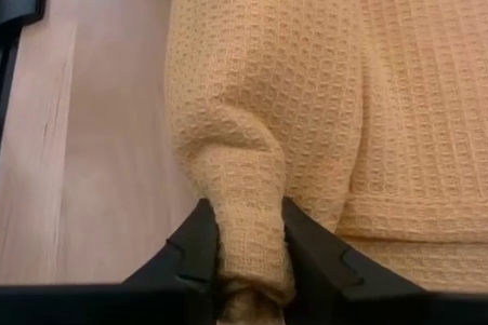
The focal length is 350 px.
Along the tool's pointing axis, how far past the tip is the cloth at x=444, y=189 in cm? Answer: About 0.5 cm.
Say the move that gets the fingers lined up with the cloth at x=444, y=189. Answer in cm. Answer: 6.3 cm right, 0.5 cm up.
